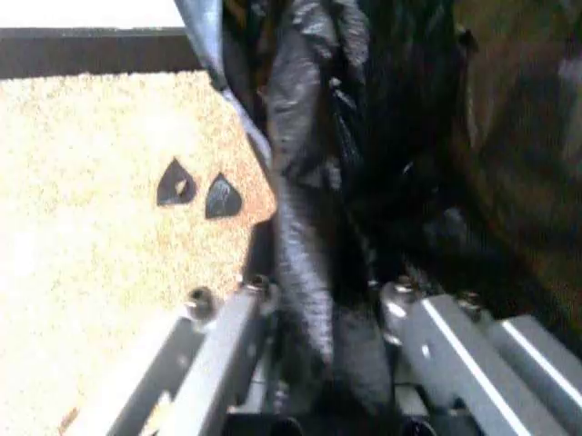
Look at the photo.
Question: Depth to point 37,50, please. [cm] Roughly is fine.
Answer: I'd say 34 cm.

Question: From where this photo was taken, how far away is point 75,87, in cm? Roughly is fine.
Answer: 37 cm, roughly.

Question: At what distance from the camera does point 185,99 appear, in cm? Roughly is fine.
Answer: Roughly 41 cm from the viewpoint.

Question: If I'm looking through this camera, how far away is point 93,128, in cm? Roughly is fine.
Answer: About 36 cm from the camera.

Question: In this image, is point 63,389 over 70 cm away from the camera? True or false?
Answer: false

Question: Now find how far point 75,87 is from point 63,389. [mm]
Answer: Looks like 273 mm.

